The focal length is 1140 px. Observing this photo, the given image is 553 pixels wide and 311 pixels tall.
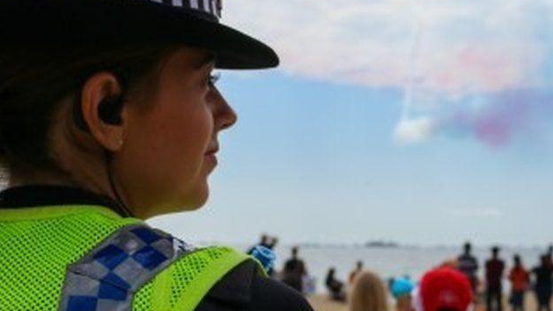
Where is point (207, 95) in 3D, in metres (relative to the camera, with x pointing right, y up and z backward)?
(-0.09, 0.08, -1.54)

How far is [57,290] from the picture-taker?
1.30 metres

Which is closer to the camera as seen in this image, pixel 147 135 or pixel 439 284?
pixel 147 135

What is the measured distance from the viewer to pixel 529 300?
135ft

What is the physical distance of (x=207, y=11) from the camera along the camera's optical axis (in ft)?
4.97

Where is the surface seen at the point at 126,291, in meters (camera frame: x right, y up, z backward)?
(-0.17, -0.15, -1.28)

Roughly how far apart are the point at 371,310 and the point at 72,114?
5.47 meters

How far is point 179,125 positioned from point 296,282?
57.7ft

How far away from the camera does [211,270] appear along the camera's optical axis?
1298 mm

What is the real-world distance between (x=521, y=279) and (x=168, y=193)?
23.5m

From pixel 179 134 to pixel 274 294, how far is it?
29 centimetres

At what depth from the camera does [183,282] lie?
4.22 feet

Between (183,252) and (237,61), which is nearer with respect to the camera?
(183,252)

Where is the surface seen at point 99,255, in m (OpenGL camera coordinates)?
(-0.20, -0.11, -1.31)

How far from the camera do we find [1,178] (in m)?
1.54

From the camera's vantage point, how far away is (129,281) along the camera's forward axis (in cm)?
128

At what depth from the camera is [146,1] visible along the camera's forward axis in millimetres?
1423

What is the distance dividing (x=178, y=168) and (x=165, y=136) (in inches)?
2.2

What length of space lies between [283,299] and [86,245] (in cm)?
24

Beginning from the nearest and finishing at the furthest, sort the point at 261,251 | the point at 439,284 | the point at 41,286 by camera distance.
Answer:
the point at 41,286, the point at 261,251, the point at 439,284

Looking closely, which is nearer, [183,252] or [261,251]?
[183,252]

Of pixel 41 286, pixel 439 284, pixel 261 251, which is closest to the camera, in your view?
pixel 41 286

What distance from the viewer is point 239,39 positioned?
151 cm
